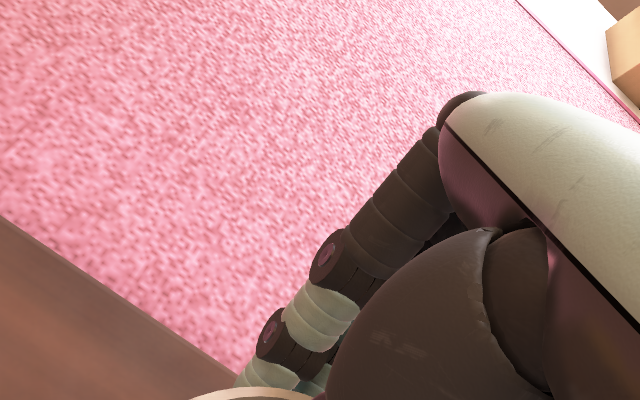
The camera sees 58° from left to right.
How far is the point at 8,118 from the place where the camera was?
27.4 centimetres

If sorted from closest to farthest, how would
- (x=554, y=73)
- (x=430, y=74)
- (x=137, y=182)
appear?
(x=137, y=182)
(x=430, y=74)
(x=554, y=73)

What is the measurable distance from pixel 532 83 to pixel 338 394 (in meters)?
0.68

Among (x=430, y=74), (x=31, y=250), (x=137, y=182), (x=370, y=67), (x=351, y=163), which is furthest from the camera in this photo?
(x=430, y=74)

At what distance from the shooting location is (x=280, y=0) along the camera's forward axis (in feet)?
1.50

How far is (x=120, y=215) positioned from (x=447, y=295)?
0.24 m

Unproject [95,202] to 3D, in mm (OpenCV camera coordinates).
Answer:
(-108, 1, 280)

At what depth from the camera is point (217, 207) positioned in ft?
1.06

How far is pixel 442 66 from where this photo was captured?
57.3 cm

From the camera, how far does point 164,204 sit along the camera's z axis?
0.993 feet

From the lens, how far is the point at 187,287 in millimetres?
287

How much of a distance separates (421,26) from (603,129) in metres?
0.53

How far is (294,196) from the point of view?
0.36 m

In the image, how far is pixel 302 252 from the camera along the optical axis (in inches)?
13.55

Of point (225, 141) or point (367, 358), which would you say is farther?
point (225, 141)

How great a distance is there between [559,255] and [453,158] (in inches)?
1.52

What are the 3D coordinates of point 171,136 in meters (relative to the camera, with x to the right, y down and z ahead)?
(-0.083, -0.036, 0.327)

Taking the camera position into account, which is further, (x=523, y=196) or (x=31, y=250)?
(x=31, y=250)

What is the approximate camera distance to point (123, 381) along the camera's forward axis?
0.698 ft

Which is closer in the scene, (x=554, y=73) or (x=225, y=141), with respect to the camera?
(x=225, y=141)

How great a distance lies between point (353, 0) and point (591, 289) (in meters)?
0.50

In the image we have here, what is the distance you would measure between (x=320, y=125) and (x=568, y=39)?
0.64 m

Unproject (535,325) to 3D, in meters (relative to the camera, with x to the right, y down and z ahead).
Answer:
(0.026, 0.015, 0.071)
